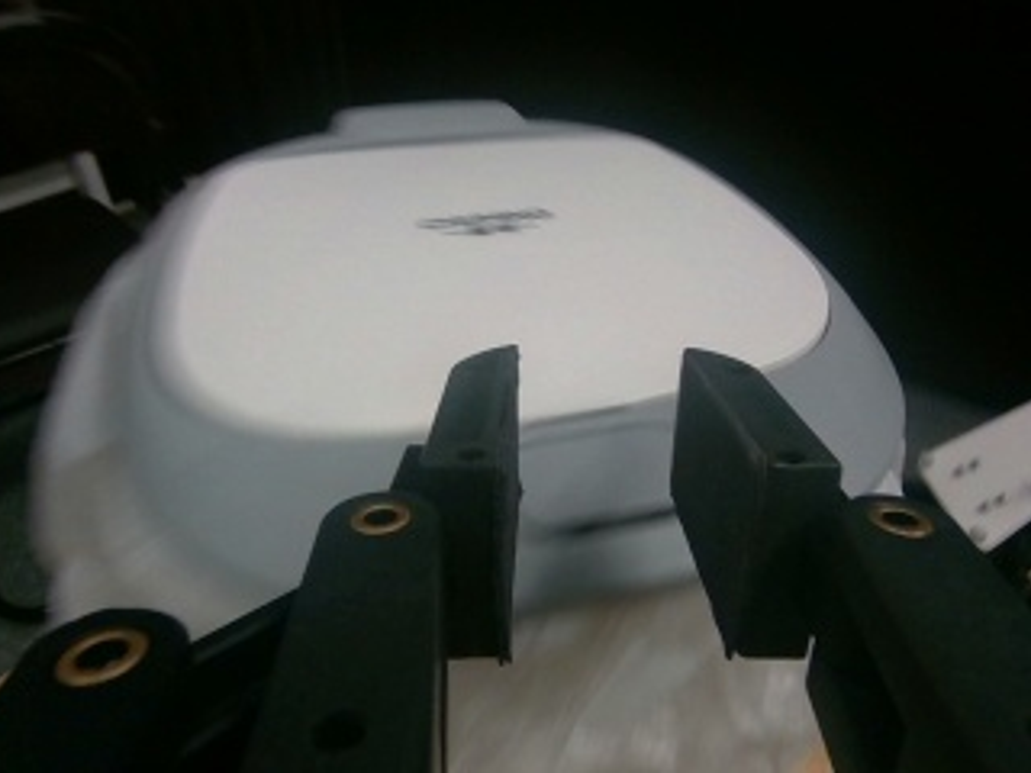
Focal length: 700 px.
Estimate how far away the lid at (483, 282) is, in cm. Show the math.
True size ~ 16.6 cm
Edge pixels: (157, 308), (806, 258)
Size in pixels = sqrt((806 - 157)**2 + (308 - 258)**2) = 651 px
Depth = focal length * true size / size in pixels = 700 * 16.6 / 651 = 17.8 cm
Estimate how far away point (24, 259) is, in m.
0.978
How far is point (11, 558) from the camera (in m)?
1.107
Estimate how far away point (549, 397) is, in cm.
14.4
